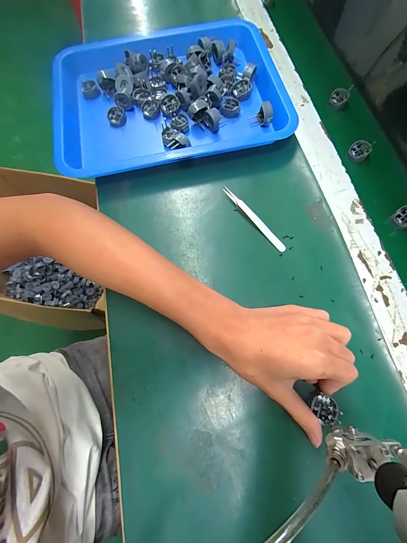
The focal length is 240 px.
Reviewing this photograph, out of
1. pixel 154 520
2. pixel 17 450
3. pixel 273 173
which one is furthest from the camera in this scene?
pixel 273 173

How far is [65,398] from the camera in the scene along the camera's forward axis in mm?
384

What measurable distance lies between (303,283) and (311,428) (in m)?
0.144

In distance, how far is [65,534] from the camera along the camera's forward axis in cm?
30.5

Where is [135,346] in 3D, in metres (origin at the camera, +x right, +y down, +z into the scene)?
(-0.075, 0.082, 0.264)

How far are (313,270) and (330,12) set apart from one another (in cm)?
113.8

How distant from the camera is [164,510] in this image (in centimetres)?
22.0

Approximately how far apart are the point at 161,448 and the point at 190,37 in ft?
1.906

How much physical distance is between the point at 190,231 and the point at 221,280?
0.249 feet

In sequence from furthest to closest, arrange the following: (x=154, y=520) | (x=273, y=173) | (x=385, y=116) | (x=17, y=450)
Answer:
1. (x=385, y=116)
2. (x=273, y=173)
3. (x=17, y=450)
4. (x=154, y=520)

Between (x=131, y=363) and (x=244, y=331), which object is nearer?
(x=244, y=331)

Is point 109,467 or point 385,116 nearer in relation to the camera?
point 109,467

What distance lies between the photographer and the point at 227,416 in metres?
0.241

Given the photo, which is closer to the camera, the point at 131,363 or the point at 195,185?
the point at 131,363

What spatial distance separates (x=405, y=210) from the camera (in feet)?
1.015

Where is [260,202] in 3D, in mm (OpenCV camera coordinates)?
(77, -94, 326)

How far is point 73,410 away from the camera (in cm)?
37.1

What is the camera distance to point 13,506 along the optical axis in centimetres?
23.3

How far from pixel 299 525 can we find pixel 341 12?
4.364 feet

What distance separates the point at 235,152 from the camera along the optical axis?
0.350 meters

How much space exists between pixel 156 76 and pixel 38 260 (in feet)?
2.222

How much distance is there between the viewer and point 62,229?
0.246 m

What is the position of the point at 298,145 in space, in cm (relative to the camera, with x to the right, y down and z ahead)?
(13.4, -17.8, 33.9)
